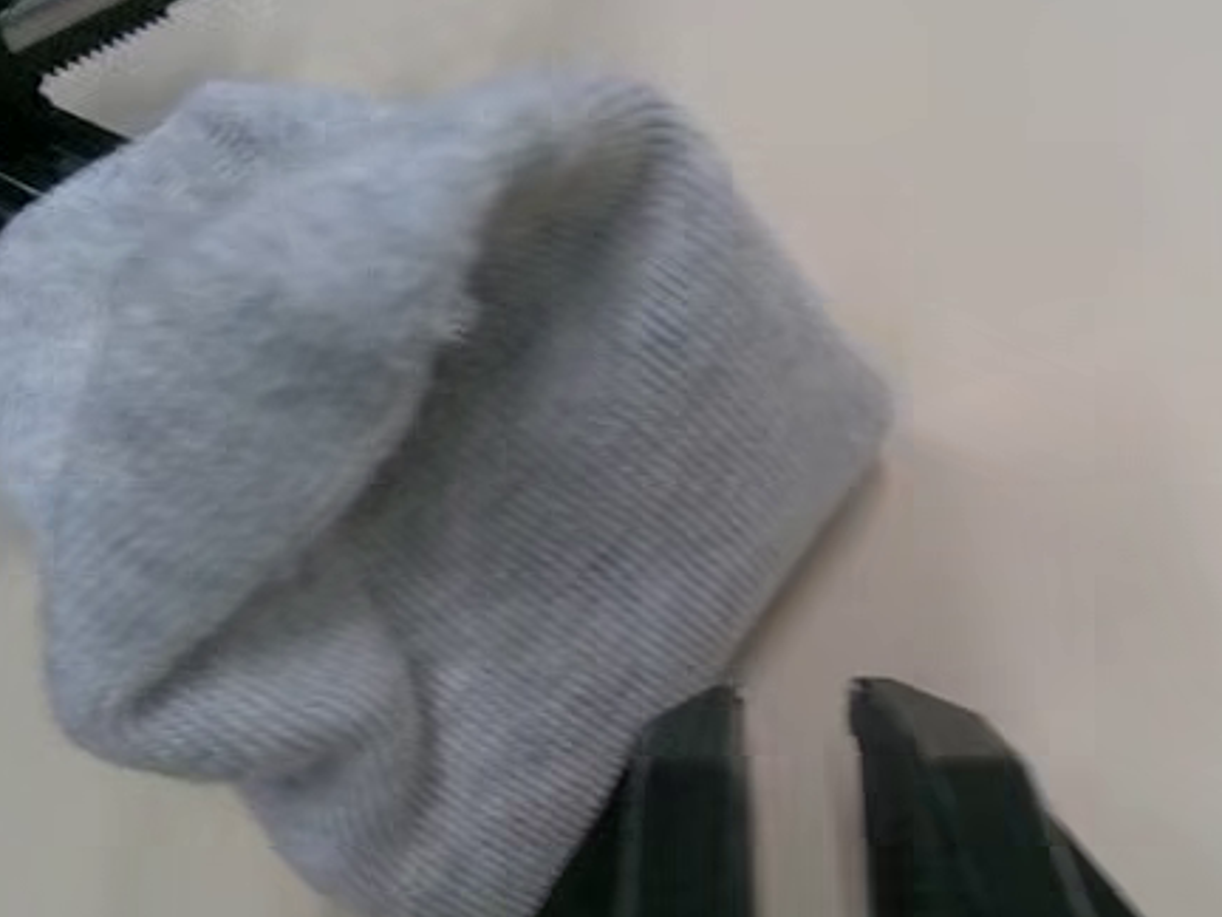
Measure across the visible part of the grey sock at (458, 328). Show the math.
Real span ≈ 6.3 cm
Endpoints: (121, 760), (644, 91)
Span in pixels = √((644 - 121)² + (760 - 91)²) = 849 px
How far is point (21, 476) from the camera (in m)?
0.094
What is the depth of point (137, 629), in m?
0.078
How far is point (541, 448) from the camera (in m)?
0.093
